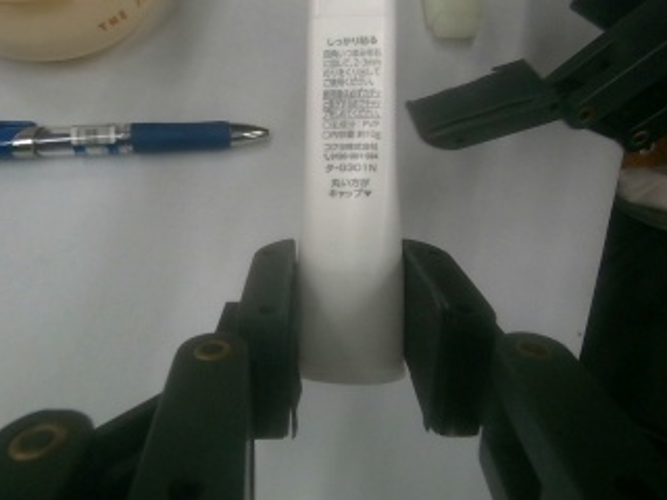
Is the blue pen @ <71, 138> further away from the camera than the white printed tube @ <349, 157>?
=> Yes
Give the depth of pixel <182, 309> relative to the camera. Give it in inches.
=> 6.7in
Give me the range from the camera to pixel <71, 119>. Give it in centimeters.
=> 17.6cm
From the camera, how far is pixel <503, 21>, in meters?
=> 0.234m
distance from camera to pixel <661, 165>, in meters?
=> 0.315m
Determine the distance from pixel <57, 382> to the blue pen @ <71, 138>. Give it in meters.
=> 0.091m
